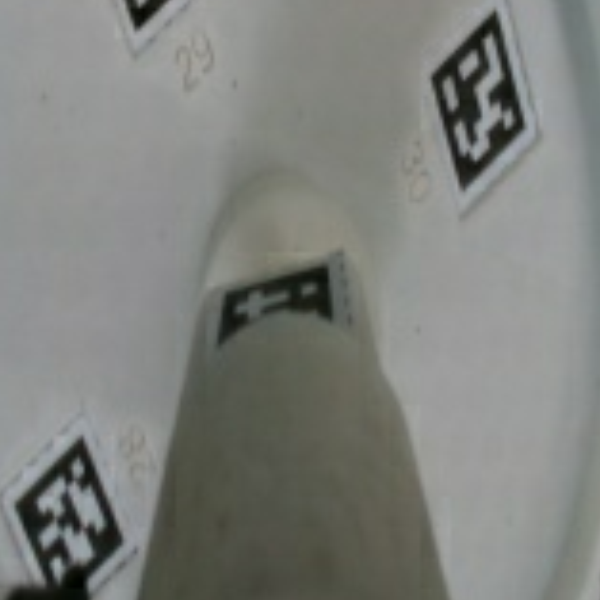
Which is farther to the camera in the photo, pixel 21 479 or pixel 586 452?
pixel 586 452

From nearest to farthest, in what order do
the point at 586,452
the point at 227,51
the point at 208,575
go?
the point at 208,575 → the point at 227,51 → the point at 586,452

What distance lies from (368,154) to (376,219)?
0.010 metres

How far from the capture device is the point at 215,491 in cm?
7.2

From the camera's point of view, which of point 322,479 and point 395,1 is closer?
point 322,479

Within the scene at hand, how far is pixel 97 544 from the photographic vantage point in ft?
0.528

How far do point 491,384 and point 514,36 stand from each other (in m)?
0.055

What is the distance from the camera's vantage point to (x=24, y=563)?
0.520 ft

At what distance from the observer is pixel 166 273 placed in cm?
15.7

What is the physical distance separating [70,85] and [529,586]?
15.1cm

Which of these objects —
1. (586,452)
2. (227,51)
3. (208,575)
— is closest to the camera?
(208,575)

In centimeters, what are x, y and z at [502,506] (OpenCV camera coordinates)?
(6.0, 3.4, 17.8)

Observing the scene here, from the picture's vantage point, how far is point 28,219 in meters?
0.150

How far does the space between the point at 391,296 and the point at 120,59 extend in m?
0.079

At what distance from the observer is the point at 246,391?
8.4cm

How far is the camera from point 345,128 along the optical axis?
16.0 centimetres

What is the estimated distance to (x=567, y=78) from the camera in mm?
165

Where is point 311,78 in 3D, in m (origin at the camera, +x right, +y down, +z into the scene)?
(0.003, -0.033, 0.157)

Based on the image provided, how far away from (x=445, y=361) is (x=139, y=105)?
9.2 cm

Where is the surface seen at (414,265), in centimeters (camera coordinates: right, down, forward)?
(3.2, -0.5, 16.7)

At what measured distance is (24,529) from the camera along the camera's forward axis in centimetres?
15.8

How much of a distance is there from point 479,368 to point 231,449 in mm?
113

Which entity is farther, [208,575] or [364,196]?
[364,196]
